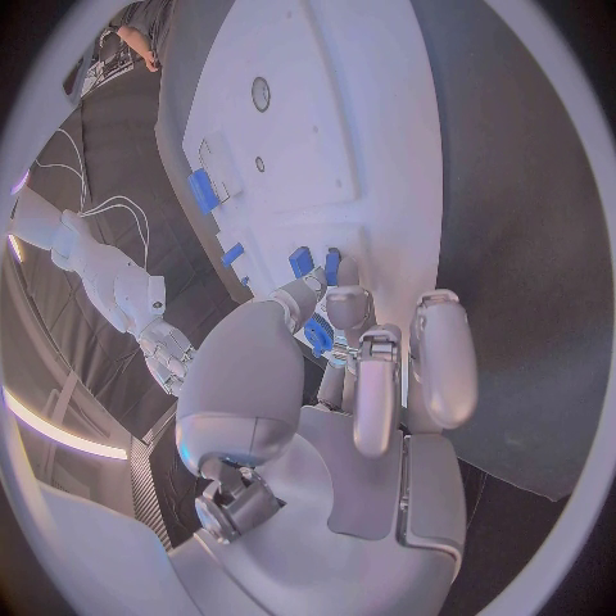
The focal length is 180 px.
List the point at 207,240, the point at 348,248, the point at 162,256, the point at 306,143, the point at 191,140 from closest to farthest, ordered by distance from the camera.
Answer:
1. the point at 306,143
2. the point at 348,248
3. the point at 191,140
4. the point at 207,240
5. the point at 162,256

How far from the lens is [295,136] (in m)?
0.101

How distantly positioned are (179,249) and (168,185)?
0.379m

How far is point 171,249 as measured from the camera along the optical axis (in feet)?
3.170

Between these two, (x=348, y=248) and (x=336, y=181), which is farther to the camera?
(x=348, y=248)

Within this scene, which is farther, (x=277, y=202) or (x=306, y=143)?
(x=277, y=202)

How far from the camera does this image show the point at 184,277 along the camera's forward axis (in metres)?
1.064

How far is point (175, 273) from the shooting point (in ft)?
3.328

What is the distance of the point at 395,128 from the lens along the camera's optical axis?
66mm

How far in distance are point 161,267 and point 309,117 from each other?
1.342 m

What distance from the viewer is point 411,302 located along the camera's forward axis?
11.9cm

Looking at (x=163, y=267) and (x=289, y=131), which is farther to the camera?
(x=163, y=267)

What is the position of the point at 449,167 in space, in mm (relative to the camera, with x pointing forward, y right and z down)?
(60, 69, -57)

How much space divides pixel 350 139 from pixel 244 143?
11.5 centimetres

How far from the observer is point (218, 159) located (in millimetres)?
159

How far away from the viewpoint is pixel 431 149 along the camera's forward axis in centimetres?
6.1

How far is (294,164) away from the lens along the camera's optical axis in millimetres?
116

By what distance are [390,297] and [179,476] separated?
4.040 ft

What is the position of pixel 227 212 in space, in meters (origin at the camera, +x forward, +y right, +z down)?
(0.260, -0.141, -0.132)

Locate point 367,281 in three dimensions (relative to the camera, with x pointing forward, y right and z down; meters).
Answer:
(0.139, 0.047, -0.018)

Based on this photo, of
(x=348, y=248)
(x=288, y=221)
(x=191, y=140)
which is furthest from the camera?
(x=191, y=140)

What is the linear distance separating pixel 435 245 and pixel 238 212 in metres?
0.250

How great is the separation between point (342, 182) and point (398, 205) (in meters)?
0.038
